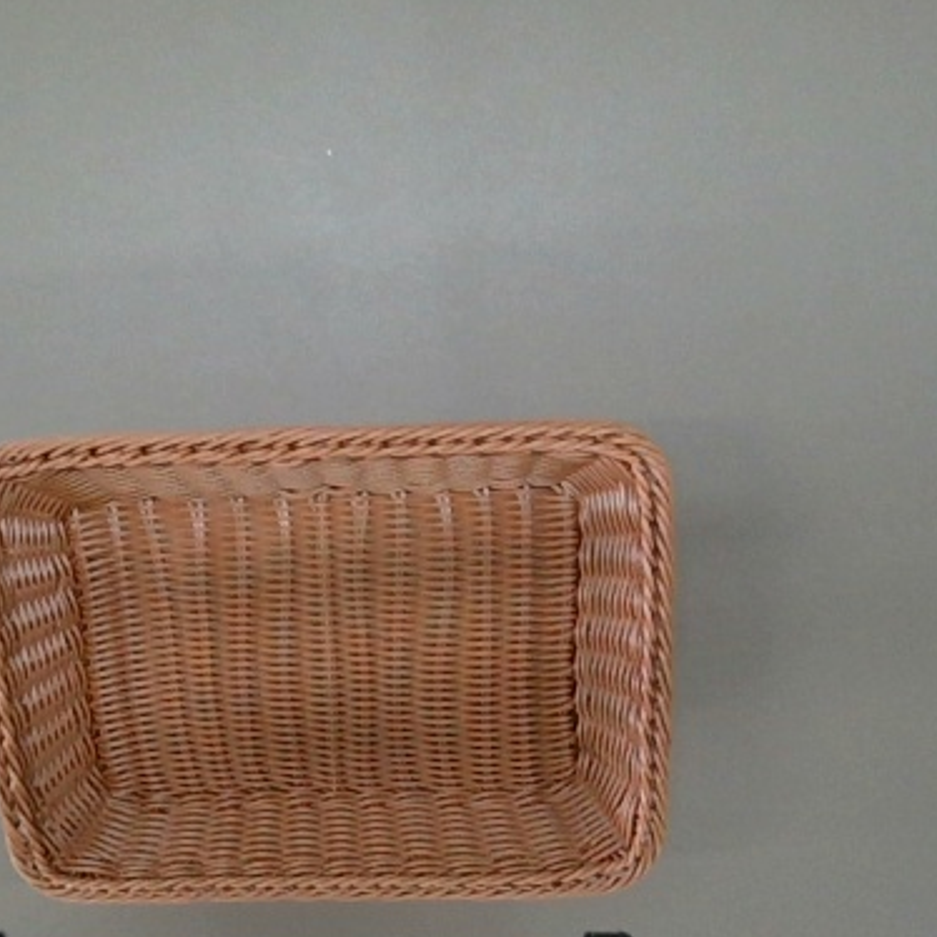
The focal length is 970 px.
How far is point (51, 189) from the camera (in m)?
0.486
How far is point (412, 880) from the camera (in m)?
0.501
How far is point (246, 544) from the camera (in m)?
0.522
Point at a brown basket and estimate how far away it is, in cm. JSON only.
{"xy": [291, 662], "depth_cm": 53.5}
